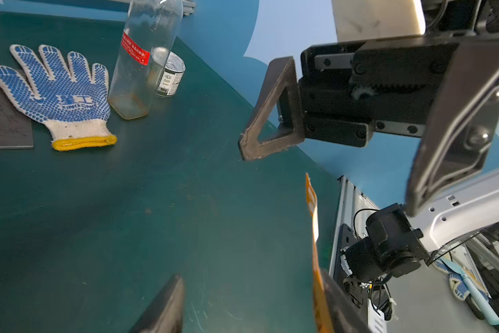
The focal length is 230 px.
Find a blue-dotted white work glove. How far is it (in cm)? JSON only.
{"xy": [65, 90], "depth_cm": 34.2}
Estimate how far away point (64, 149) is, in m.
0.292
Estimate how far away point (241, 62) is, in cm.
70.1
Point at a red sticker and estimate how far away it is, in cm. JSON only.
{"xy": [135, 49], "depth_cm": 32.4}
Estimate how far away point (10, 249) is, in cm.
21.3
